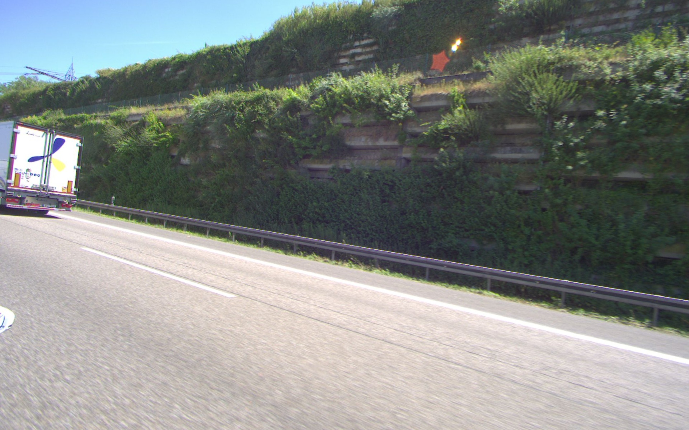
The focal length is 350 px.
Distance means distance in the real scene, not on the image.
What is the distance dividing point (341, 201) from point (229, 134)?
10.6 metres

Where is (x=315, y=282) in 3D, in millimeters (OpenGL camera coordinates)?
(-771, -1384, -8848)

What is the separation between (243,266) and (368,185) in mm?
8428

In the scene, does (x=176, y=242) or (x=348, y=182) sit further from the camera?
(x=348, y=182)

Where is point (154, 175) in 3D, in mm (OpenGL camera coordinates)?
(-13963, 3444, -25844)

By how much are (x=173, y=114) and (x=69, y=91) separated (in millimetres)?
38979

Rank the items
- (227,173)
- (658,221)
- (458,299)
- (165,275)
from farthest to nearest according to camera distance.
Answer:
(227,173) → (658,221) → (458,299) → (165,275)

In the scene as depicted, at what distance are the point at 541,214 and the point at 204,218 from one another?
1828 cm

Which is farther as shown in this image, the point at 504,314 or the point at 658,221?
the point at 658,221

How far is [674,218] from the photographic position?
11.1 meters

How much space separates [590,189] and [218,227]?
16.0m

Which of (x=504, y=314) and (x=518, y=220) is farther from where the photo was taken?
(x=518, y=220)

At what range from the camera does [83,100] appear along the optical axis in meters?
49.5

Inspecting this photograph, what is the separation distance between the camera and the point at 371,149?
18674 mm

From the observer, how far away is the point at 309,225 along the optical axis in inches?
682

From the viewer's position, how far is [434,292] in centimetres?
963

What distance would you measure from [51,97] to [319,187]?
203ft

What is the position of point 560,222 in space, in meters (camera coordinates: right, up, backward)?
(7.60, 0.06, -12.55)

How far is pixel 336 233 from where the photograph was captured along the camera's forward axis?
16.2m

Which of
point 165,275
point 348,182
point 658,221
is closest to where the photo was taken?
point 165,275

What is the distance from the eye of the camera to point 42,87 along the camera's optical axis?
68886 mm

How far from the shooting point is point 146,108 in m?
31.0

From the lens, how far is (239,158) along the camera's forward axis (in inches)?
868
